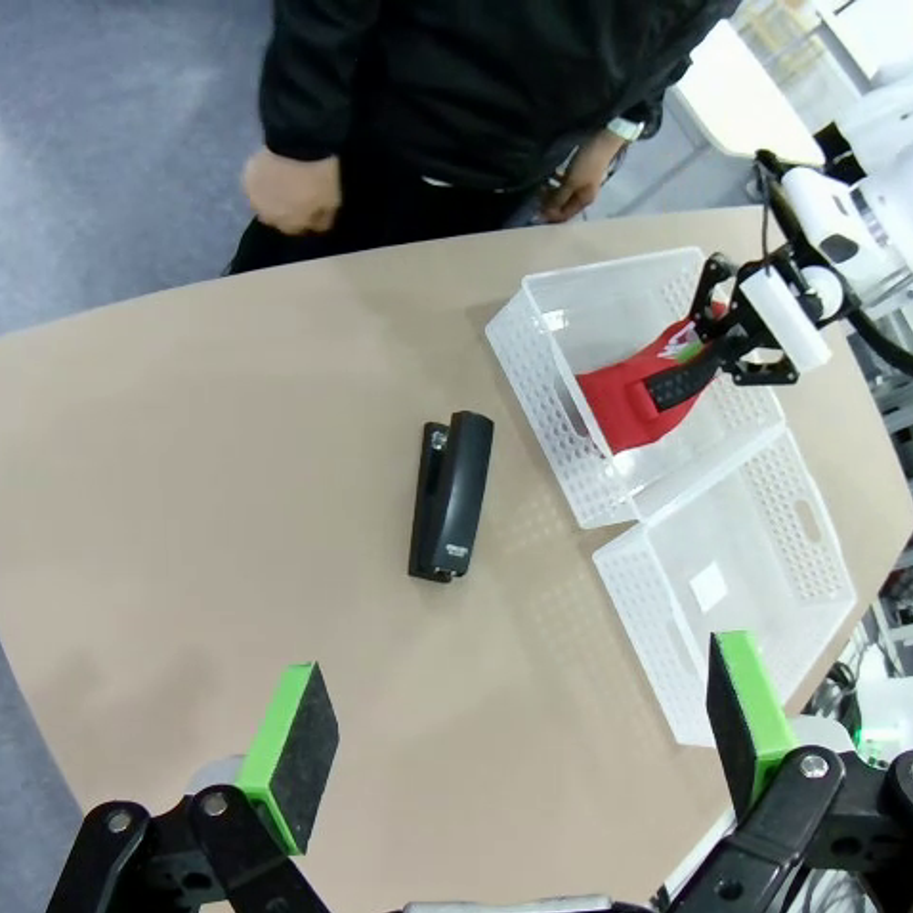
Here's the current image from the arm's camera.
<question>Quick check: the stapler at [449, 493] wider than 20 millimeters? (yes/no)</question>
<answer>yes</answer>
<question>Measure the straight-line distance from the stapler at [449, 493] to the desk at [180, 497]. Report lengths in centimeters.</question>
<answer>Estimated: 17.6 centimeters.</answer>
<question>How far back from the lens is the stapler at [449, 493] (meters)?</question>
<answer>The camera is 0.462 meters from the stapler at [449, 493].</answer>
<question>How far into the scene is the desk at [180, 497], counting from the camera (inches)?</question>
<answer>Maybe 16.1 inches.</answer>
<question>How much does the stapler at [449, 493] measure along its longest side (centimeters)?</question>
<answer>around 11.7 centimeters</answer>
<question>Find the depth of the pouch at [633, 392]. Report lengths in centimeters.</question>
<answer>About 51.8 centimeters.</answer>
